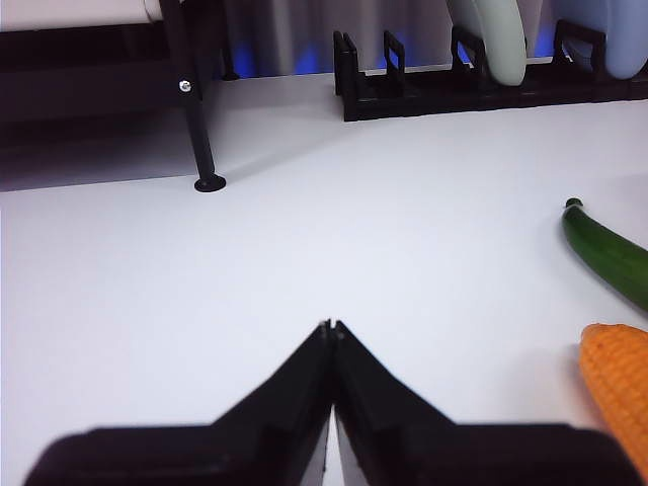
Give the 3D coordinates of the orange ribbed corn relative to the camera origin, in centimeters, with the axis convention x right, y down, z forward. (12.4, 5.1, 20.3)
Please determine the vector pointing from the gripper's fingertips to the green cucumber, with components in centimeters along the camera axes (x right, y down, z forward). (17.5, -1.7, 14.7)
